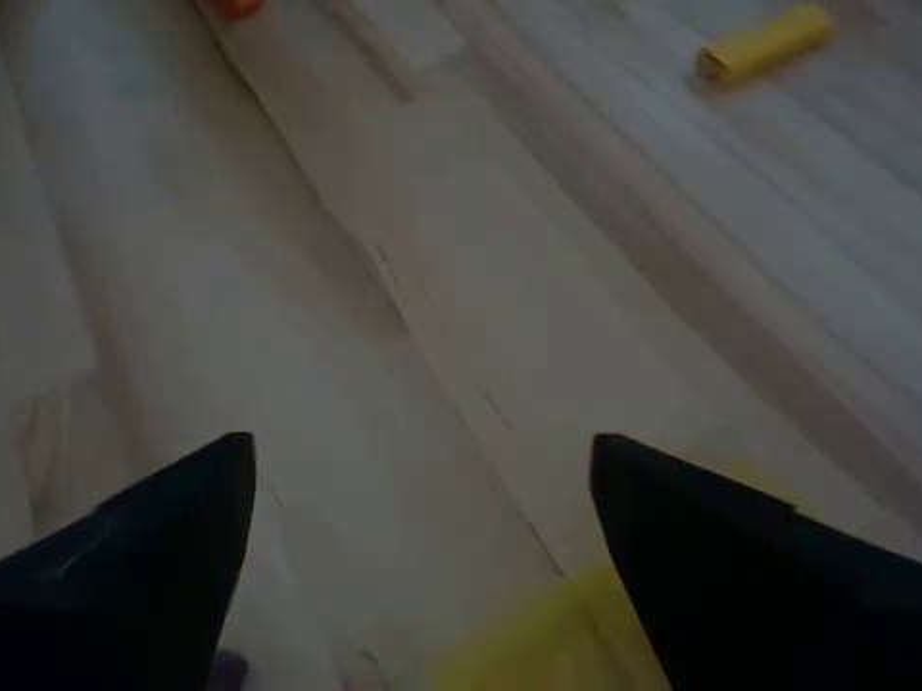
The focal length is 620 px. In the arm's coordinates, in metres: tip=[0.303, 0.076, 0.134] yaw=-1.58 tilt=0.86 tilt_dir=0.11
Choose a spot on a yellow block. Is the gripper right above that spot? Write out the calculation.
Yellow block: pixel (753, 50)
Spot straight below the gripper: (450, 576)
Gap right in the picture ≈ 0.186 m
Gap up in the picture ≈ 0.277 m
Picture right, in the arm's axes = (cos(yaw), sin(yaw)) = (cos(-1.58), sin(-1.58)) = (-0.009, -1.000)
Picture up, in the arm's axes = (-sin(yaw), cos(yaw)) = (1.000, -0.009)
Move = gap right × picture right + gap up × picture up = 0.186 × (-0.009, -1.000) + 0.277 × (1.000, -0.009) = (0.275, -0.188) m
New position = tip + move = (0.303, 0.076) + (0.275, -0.188) = (0.578, -0.112) m
Distance to move = √(0.275² + (-0.188)²) = 0.333 m
Lined up (within 0.02 m)? 0.333 ≥ 0.02, so no
